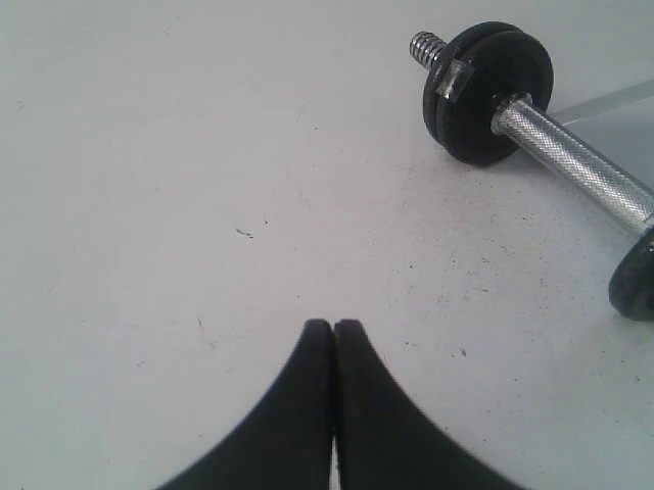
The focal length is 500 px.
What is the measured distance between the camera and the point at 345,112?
0.418 meters

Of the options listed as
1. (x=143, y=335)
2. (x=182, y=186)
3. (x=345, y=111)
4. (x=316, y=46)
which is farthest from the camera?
(x=316, y=46)

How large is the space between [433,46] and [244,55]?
193mm

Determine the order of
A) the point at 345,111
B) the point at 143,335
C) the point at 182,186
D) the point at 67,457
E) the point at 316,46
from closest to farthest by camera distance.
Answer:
the point at 67,457 → the point at 143,335 → the point at 182,186 → the point at 345,111 → the point at 316,46

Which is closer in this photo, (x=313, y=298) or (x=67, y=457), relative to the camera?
(x=67, y=457)

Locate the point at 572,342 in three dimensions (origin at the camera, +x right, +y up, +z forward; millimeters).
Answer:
(129, -63, 264)

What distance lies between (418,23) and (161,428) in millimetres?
465

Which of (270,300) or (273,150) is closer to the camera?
(270,300)

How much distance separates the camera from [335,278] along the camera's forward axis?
0.289 metres

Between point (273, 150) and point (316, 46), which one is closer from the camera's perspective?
point (273, 150)

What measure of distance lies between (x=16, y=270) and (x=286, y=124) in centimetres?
21.3

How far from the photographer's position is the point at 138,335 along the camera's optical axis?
260 mm

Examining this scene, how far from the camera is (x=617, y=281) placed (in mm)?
246

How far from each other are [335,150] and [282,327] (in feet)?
0.533

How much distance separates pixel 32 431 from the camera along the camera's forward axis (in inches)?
8.85

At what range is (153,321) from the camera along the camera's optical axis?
0.266 meters

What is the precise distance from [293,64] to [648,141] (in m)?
0.303

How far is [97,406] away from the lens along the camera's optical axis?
23.3 cm

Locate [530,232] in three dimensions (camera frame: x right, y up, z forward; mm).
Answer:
(131, -6, 321)

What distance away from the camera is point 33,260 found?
11.61 inches

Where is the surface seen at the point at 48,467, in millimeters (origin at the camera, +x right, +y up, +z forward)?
(-117, -104, 214)

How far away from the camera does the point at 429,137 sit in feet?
1.296

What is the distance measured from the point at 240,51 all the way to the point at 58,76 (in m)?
0.164
